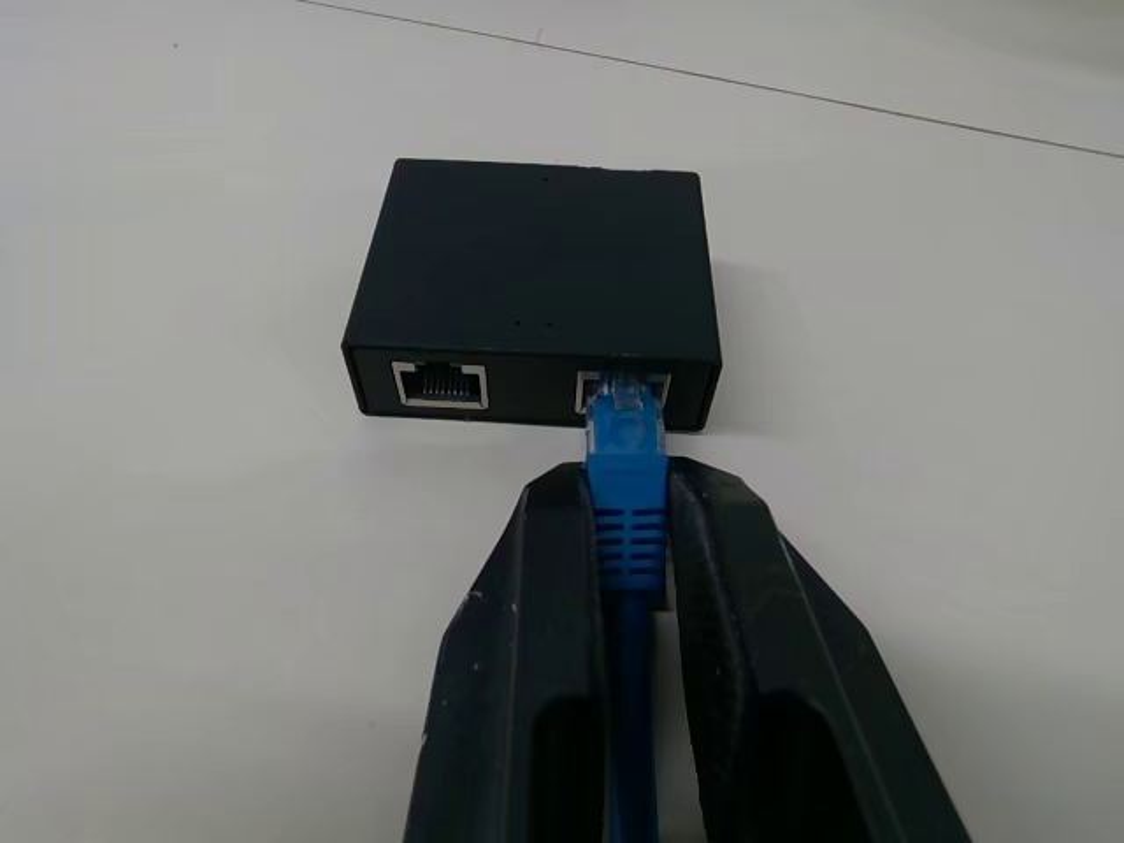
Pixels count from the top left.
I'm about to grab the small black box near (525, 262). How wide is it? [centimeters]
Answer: 5.5 cm
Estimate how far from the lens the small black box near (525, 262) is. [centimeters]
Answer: 11.0 cm
